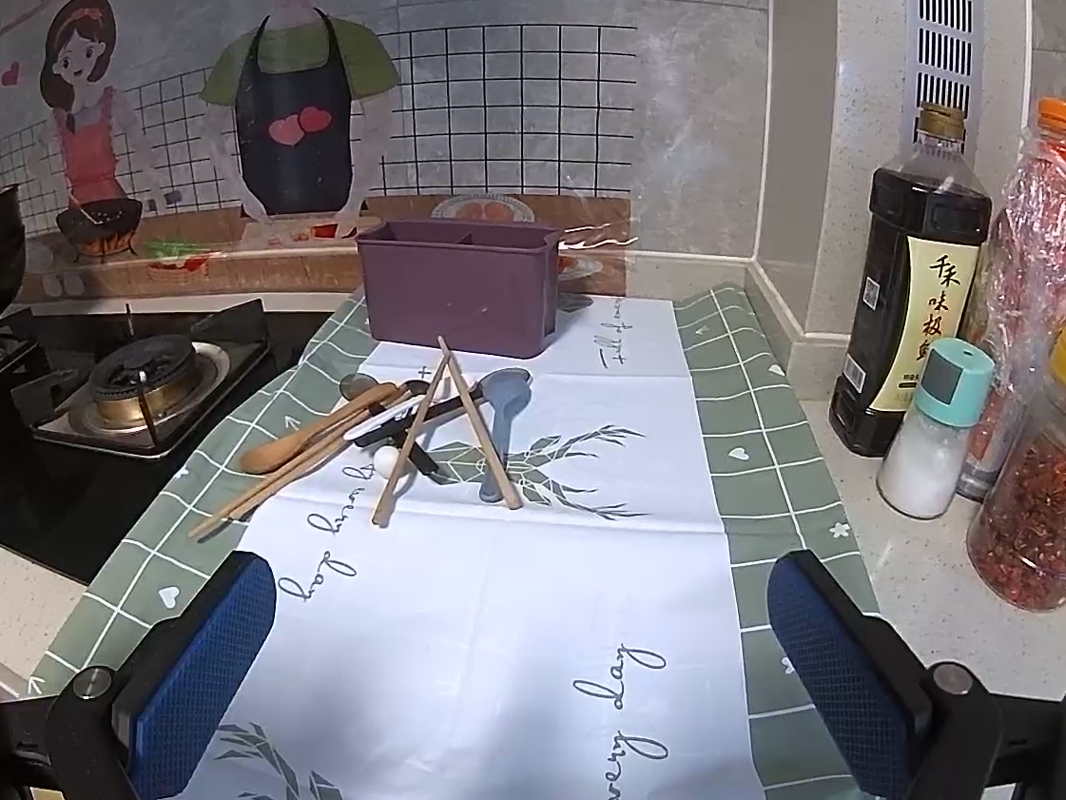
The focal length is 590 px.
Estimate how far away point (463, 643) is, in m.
0.274
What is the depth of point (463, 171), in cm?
62.4
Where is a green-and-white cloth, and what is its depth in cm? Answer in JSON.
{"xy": [495, 727], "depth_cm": 23.3}
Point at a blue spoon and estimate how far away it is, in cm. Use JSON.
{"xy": [506, 387], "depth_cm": 47.8}
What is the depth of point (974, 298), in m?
0.317
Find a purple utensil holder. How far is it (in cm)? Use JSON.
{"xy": [479, 284], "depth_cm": 51.6}
